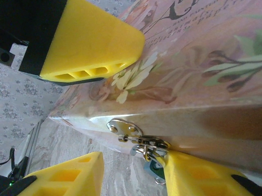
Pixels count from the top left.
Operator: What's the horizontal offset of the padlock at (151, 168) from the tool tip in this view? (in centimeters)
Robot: 1.4 cm to the right.
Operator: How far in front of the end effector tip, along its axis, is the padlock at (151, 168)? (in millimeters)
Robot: 13 mm.
